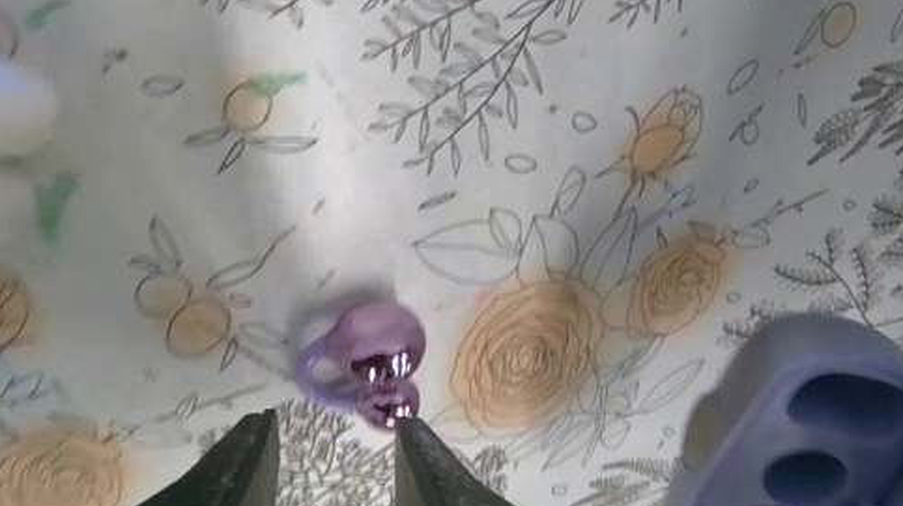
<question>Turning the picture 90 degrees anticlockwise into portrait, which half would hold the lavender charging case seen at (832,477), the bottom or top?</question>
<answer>top</answer>
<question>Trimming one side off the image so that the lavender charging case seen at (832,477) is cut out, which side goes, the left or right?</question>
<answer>right</answer>
